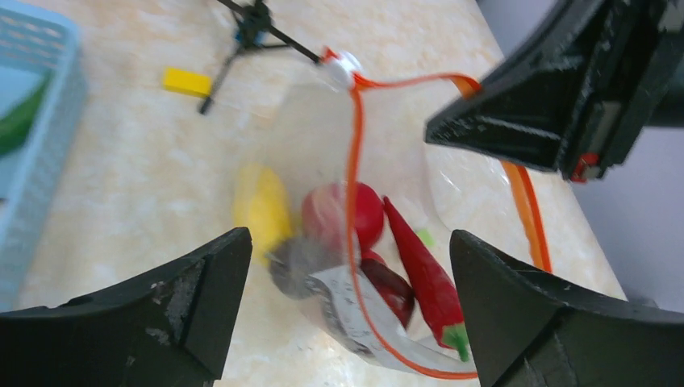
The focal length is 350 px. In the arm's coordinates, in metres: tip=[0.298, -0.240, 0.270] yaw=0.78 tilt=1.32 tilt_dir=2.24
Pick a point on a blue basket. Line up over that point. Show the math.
Blue basket: pixel (39, 34)
Where the gripper would land: (249, 304)
Offset right in the picture ~ -0.220 m
Offset up in the picture ~ 0.209 m
Picture right, in the arm's axes = (cos(yaw), sin(yaw)) = (cos(0.78), sin(0.78)) = (0.711, 0.703)
Picture up, in the arm's axes = (-sin(yaw), cos(yaw)) = (-0.703, 0.711)
Move = offset right * picture right + offset up * picture up = -0.220 * (0.711, 0.703) + 0.209 * (-0.703, 0.711) = (-0.303, -0.006) m
New position = tip + move = (0.298, -0.240) + (-0.303, -0.006) = (-0.005, -0.246) m
Distance to move = sqrt((-0.303)**2 + (-0.006)**2) = 0.303 m
Already lined up (within 0.02 m)? 0.303 >= 0.02, so no
